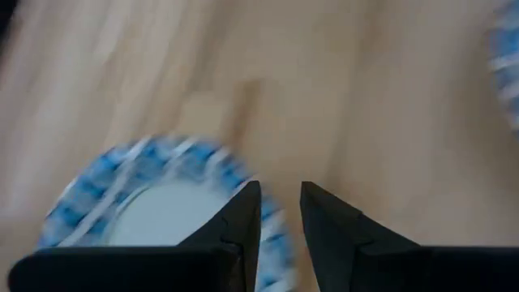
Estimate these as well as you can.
Prompt: how much further does the gripper need to advance to be level with the blue-and-white rimmed bowl near (163, 179)
Answer in m. Number only.
Response: 0.095

Prompt: How far must the arm move sideways so the gripper is aligned with the blue-and-white rimmed bowl near (163, 179)? Answer in m. Number only. Positive means right.
Response: -0.090

